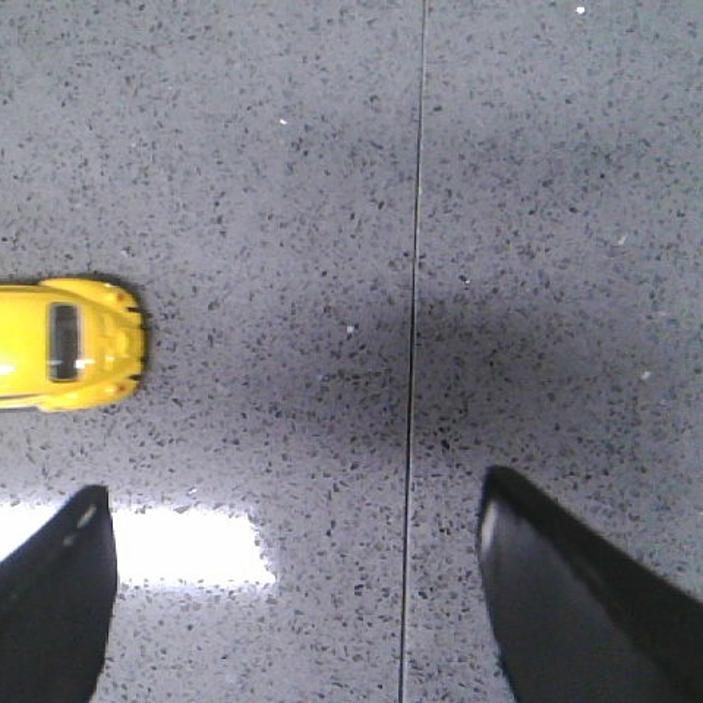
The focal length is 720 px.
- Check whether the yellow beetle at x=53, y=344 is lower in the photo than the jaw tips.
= no
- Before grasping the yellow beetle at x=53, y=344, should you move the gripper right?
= no
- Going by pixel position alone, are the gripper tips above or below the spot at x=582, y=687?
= above
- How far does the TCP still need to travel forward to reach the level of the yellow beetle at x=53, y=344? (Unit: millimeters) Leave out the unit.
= 129
